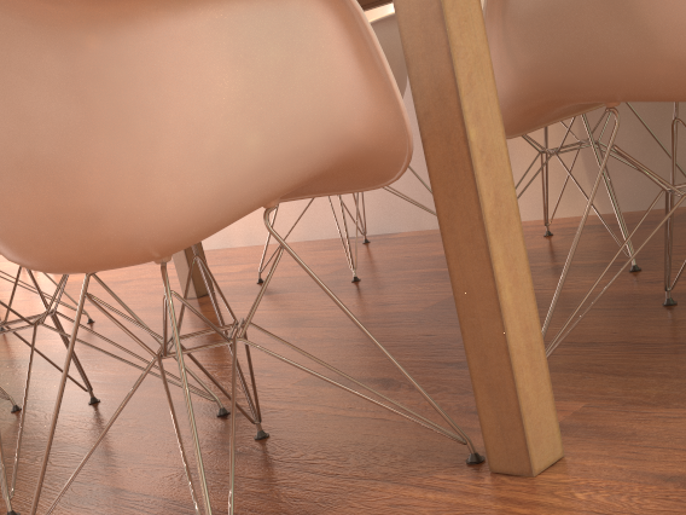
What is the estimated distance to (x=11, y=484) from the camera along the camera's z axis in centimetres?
195

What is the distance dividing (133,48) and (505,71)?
668 millimetres

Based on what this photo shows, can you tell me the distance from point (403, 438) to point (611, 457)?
0.38 meters

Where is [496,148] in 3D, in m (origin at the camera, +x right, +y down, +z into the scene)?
(0.20, -0.14, 1.40)

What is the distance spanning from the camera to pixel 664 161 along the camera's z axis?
310 centimetres

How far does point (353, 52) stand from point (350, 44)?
11 mm

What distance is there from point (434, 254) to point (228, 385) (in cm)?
114

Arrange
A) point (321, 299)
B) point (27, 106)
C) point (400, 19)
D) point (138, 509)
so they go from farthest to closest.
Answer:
point (321, 299) → point (138, 509) → point (400, 19) → point (27, 106)

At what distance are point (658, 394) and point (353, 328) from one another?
103 centimetres

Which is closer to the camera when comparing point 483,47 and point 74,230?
point 74,230

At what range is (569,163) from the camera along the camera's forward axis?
3314 millimetres

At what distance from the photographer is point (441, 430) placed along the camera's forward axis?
1.52m

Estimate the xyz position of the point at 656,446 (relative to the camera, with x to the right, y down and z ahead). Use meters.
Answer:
(0.43, 0.26, 1.44)

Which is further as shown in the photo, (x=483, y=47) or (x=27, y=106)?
(x=483, y=47)

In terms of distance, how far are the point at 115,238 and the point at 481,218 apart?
46 cm

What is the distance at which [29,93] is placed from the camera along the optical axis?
1.17 m

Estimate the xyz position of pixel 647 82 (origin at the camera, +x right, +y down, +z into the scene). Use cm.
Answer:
(43, -24, 156)

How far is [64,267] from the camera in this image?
1.32 metres

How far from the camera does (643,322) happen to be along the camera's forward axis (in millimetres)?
2048

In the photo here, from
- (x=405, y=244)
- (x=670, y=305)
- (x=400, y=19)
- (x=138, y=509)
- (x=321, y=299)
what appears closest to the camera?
(x=400, y=19)

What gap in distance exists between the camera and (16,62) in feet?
3.81

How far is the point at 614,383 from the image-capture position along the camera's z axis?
1.74 meters
